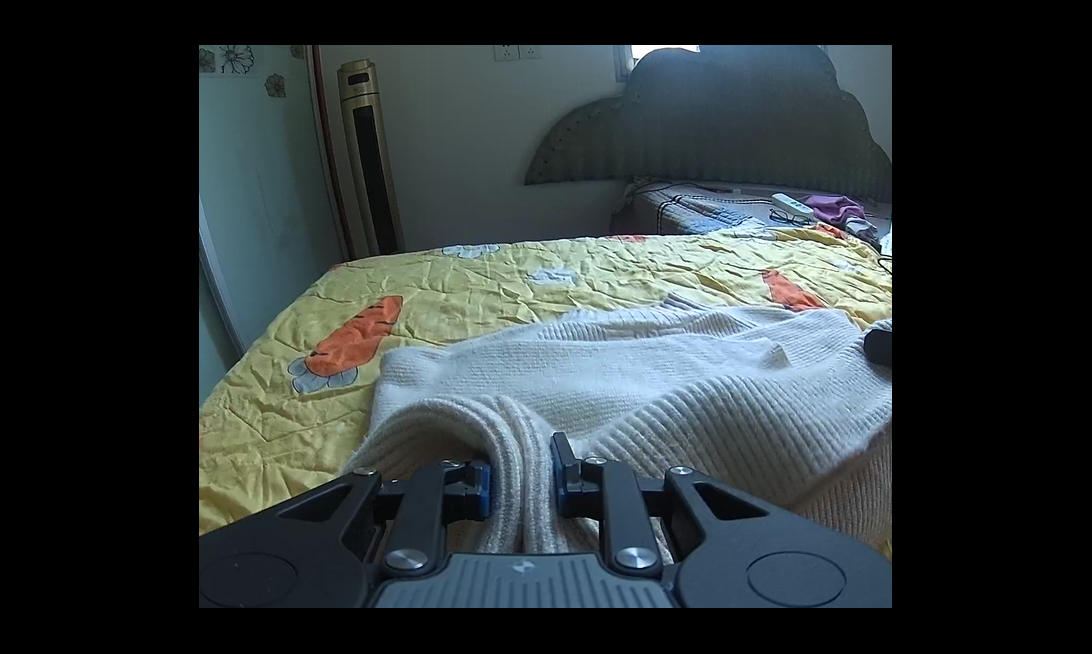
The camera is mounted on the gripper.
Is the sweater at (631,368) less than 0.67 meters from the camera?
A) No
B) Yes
B
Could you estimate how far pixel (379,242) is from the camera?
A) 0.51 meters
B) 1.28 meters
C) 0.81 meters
B
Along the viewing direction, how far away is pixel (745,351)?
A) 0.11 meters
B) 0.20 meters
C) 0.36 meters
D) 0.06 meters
C
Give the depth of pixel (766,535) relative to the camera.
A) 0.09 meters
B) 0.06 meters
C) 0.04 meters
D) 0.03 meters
B
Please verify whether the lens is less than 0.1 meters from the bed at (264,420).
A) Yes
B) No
B
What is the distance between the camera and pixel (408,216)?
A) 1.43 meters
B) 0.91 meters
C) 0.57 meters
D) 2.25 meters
A
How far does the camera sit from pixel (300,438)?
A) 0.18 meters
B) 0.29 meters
B
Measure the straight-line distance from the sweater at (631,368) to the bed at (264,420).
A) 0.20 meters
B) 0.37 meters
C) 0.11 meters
B
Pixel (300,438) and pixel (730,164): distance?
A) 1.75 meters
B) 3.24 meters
A
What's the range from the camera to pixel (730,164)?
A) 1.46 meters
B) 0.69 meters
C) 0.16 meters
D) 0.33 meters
A
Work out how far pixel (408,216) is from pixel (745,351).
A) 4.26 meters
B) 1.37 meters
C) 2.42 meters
B
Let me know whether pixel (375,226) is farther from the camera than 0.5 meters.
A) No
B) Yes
B
